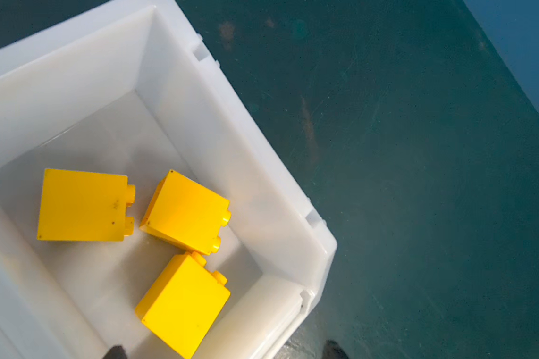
[INFO] the white plastic bin located at (111, 95) distance (gripper tips): 143 mm.
[INFO] jaw alignment to the yellow brick located at (85, 199): Left 65 mm, up 3 mm.
[INFO] camera depth of the yellow brick located at (85, 199): 153 mm.
